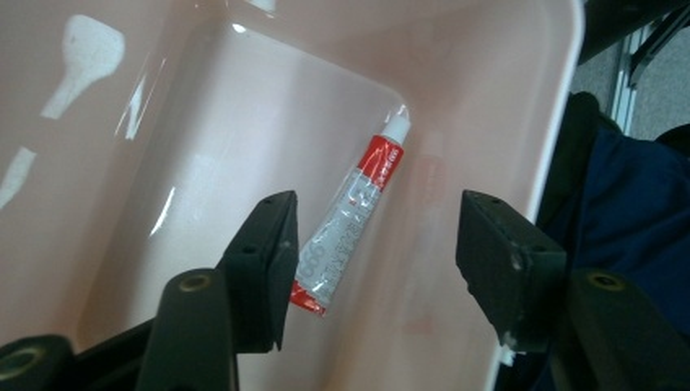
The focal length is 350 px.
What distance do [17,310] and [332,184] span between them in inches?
6.69

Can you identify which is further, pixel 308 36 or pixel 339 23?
pixel 308 36

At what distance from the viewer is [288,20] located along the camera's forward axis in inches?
8.01

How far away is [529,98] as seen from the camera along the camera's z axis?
125 millimetres

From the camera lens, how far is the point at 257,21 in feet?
0.680

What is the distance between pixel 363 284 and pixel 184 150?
132mm

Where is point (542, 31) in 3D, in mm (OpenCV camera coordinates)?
(69, -57, 123)

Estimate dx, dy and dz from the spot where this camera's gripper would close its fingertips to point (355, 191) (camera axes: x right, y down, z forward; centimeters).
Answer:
(-0.4, -1.0, 9.5)

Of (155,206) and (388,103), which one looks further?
(388,103)

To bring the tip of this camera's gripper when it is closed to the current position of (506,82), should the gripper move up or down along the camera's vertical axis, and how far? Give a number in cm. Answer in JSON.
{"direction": "up", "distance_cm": 5.2}

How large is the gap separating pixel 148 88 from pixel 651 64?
59.86 inches

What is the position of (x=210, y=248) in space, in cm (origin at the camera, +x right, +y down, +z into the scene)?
(-7.7, 3.0, 20.2)

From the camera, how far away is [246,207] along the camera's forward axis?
0.207 m

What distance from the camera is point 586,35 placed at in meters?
0.403

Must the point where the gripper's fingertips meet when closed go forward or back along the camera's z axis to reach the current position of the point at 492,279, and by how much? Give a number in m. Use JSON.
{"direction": "back", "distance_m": 0.033}

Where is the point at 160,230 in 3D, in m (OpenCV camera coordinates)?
(-0.103, 0.019, 0.195)

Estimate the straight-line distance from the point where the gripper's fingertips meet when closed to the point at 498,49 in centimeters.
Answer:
8.9

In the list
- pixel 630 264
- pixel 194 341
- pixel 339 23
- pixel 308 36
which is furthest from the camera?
pixel 630 264

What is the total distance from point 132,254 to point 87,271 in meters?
0.023

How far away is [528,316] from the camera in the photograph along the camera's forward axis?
0.071 meters

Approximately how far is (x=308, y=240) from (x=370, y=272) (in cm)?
4.4

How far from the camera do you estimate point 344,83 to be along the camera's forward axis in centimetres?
22.4

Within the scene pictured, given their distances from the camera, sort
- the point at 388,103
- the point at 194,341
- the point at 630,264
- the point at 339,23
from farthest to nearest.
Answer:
1. the point at 630,264
2. the point at 388,103
3. the point at 339,23
4. the point at 194,341

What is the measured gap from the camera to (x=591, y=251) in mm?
297

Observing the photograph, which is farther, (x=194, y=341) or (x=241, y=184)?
(x=241, y=184)

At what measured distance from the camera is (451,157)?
0.557ft

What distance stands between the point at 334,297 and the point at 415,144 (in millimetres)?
107
